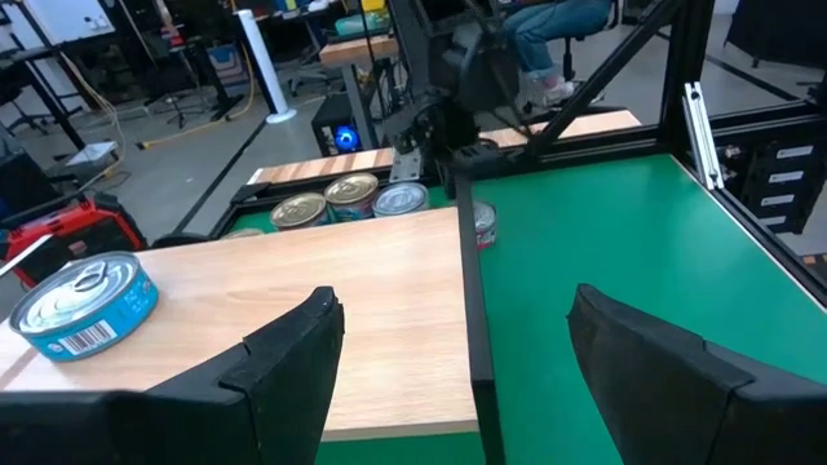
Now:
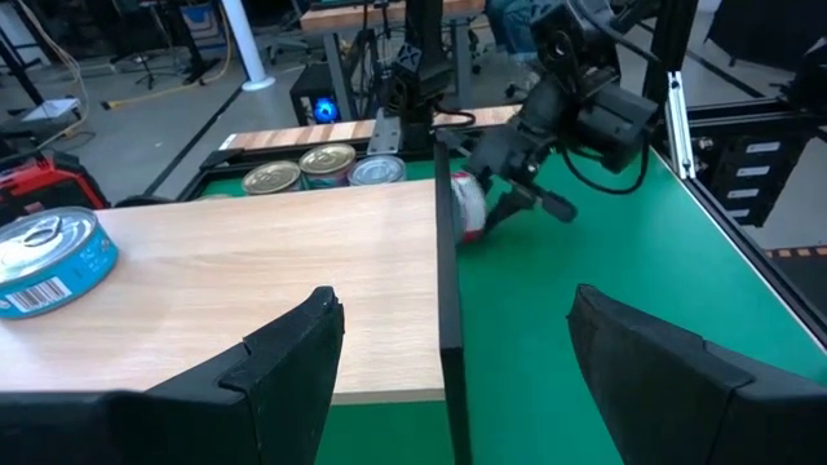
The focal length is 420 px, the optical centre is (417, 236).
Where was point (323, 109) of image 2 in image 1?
[344, 137]
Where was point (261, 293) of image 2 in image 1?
hidden
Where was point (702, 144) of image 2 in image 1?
[728, 152]
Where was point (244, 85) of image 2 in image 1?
[268, 119]
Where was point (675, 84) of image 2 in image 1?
[695, 95]
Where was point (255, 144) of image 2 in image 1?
[281, 177]
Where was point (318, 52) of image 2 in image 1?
[337, 82]
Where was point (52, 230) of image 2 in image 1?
[99, 275]
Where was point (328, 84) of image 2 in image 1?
[348, 113]
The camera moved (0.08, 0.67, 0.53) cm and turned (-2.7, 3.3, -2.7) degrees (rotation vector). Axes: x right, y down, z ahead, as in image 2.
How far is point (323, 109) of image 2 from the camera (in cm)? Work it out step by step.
Match in image 1: (344, 137)
Lens distortion: small
With the camera's turn undone = (344, 137) rotated by (2.7, -3.3, 2.7) degrees = (323, 111)
Disparity in y = 111 - 109 = 2 px, too small to triangulate
Depth by eye ≈ 208.5 cm
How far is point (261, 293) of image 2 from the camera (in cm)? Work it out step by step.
Match in image 1: hidden, so can't triangulate
Depth by eye ≈ 27.2 cm
